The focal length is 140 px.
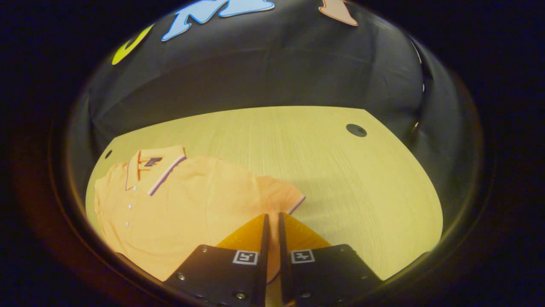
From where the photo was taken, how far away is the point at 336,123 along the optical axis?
0.272 meters

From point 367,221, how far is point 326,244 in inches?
3.44

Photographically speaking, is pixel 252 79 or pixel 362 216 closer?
pixel 362 216

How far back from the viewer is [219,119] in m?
0.299

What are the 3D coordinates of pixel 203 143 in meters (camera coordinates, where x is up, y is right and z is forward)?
(0.029, -0.132, 0.233)

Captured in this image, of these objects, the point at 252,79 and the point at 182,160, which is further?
the point at 252,79

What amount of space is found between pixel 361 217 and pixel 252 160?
17.4 centimetres

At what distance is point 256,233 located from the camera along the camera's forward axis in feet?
0.323

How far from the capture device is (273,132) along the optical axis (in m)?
0.248

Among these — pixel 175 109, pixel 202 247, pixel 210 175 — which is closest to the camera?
pixel 202 247

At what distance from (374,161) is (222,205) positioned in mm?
246

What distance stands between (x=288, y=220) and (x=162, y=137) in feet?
1.136

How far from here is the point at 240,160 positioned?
0.198 metres

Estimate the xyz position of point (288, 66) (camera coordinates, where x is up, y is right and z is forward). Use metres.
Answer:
(0.260, 0.039, 0.273)

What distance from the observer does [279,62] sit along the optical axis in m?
0.263

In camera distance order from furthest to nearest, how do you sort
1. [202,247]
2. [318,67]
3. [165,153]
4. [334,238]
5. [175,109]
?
[175,109]
[318,67]
[165,153]
[334,238]
[202,247]

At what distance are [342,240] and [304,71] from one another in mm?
397

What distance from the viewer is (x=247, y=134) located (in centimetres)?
24.6

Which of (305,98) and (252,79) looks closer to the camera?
(252,79)

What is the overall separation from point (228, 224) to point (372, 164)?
0.236m

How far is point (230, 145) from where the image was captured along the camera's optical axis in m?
0.224

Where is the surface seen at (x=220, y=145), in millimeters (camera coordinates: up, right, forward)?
(23, -91, 225)

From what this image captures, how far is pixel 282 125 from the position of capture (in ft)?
0.874
